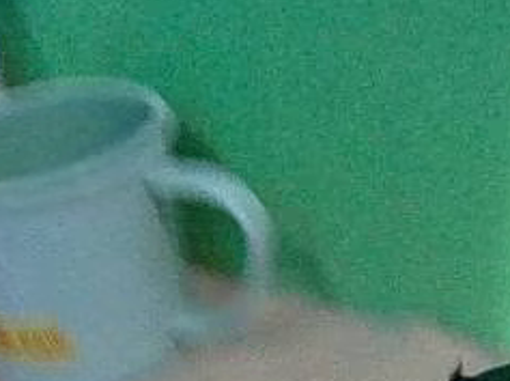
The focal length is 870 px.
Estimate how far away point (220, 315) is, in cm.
29.8
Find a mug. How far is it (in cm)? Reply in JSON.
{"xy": [48, 192], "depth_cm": 24.7}
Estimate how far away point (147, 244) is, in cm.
26.4
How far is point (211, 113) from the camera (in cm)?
30.7
